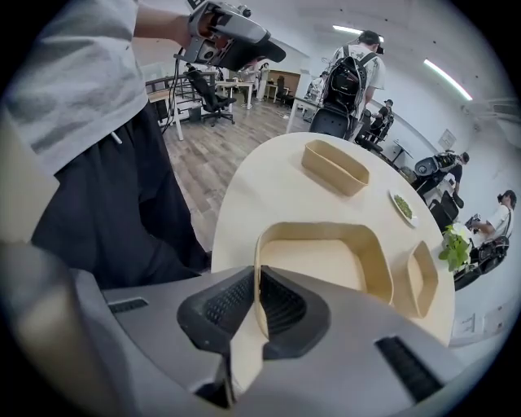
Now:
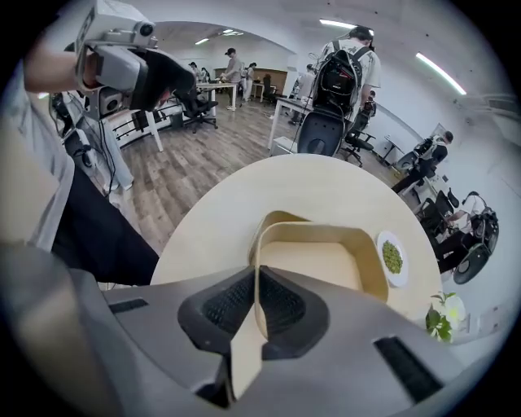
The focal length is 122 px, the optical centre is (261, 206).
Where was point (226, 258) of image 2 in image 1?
[290, 171]
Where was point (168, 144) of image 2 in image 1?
[188, 135]
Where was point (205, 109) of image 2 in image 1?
[224, 104]
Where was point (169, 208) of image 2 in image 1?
[191, 188]
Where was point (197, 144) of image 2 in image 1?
[216, 136]
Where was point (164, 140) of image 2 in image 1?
[183, 131]
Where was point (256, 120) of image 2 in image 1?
[271, 119]
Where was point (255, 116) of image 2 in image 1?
[269, 115]
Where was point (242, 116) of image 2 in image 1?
[256, 115]
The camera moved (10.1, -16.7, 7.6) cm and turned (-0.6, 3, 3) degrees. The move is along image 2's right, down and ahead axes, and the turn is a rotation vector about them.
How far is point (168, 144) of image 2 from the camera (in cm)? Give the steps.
Match in image 1: (188, 135)
Lens distortion: too large to triangulate
Depth by eye: about 161.2 cm
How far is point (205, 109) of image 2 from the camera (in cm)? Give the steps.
Match in image 1: (224, 104)
Lens distortion: too large to triangulate
Depth by eye: about 171.5 cm
